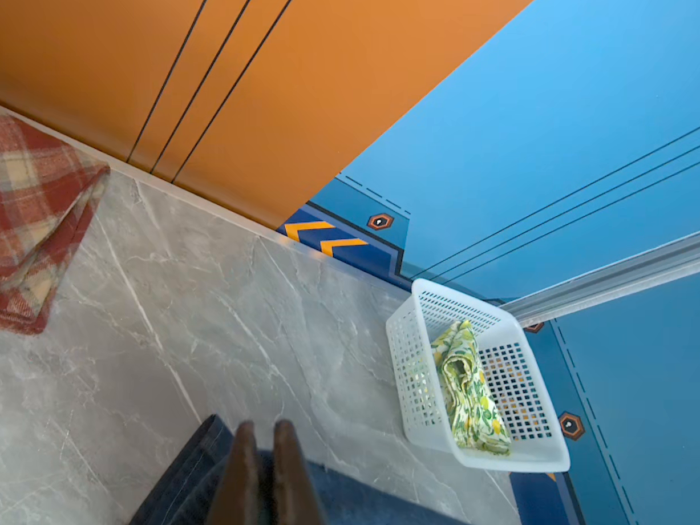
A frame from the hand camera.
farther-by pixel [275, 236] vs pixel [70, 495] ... 32.6 cm
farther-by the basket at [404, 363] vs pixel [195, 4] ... 34.3 cm
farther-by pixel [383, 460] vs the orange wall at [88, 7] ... 29.0 cm
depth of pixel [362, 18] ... 39.9 cm
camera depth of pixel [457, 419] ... 71.5 cm
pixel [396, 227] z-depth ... 71.3 cm
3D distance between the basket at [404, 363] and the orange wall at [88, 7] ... 65.3 cm
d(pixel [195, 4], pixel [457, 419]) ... 69.1 cm
